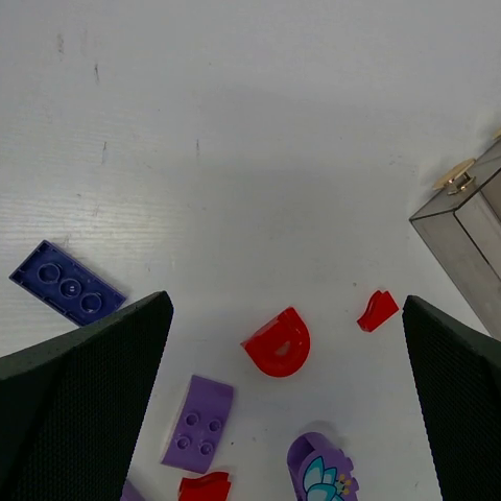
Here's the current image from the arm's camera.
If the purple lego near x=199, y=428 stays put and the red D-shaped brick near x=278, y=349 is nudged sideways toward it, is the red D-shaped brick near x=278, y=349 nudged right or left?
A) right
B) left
B) left
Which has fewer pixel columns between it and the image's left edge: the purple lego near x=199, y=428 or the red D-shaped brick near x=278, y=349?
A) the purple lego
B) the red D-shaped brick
A) the purple lego
